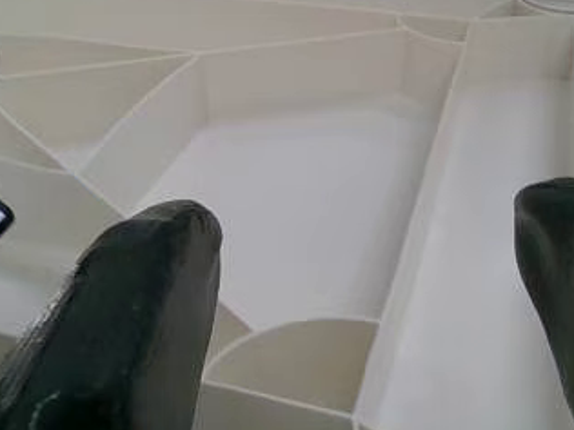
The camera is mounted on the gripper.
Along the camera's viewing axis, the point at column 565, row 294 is 8.5 centimetres out.
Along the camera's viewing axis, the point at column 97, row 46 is 32.1 centimetres out.
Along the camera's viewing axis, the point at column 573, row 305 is 8.3 centimetres out.
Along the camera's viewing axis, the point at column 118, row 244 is 8.0 centimetres out.
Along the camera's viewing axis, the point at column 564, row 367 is 8.8 centimetres out.
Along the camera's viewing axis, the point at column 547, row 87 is 30.3 centimetres out.
